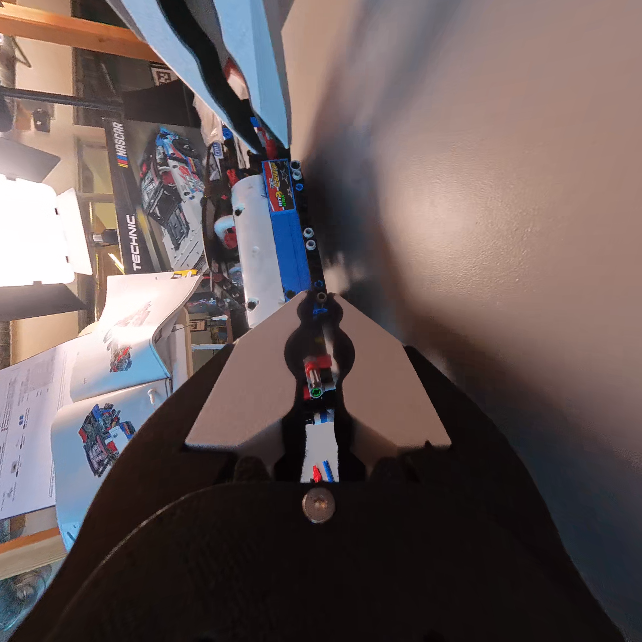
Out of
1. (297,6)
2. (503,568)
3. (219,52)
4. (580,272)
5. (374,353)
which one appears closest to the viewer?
(503,568)

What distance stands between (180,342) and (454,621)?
20.15 inches

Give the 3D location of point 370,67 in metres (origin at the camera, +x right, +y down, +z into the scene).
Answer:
(0.025, -0.127, 0.135)

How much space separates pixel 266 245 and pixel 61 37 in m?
4.80

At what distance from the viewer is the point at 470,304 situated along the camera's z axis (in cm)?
9.7

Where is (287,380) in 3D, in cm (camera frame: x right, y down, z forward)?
(-1.0, 1.8, 8.2)

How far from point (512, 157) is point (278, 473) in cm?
26.2

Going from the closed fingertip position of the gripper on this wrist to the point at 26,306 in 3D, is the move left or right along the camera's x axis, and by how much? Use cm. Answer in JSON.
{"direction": "left", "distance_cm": 55.7}

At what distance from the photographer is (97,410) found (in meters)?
0.43

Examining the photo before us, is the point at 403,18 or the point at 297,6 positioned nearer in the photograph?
the point at 403,18

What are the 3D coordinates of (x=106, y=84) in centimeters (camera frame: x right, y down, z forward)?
(-338.2, -372.4, 424.0)

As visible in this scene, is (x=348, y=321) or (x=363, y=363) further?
(x=348, y=321)

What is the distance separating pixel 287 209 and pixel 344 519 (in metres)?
0.15

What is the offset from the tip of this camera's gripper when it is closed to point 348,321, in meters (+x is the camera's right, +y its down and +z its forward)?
(0.011, 0.014, -0.044)

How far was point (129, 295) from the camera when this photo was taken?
0.54 meters

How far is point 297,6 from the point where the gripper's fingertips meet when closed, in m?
0.24

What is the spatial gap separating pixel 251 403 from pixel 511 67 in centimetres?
12.0

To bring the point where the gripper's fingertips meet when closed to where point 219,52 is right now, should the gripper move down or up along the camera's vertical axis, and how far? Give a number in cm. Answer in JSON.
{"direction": "up", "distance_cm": 12.7}

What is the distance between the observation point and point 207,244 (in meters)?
0.18

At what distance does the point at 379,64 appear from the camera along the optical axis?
0.13m

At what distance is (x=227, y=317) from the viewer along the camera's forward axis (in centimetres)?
61.8

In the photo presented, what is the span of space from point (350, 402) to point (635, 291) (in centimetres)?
6.9

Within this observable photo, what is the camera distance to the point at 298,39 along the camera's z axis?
21.6 centimetres

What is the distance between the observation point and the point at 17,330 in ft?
9.25

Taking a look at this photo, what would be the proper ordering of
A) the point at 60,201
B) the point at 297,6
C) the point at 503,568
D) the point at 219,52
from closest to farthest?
the point at 503,568
the point at 219,52
the point at 297,6
the point at 60,201

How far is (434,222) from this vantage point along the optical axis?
0.355 ft

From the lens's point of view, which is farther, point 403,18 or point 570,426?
point 403,18
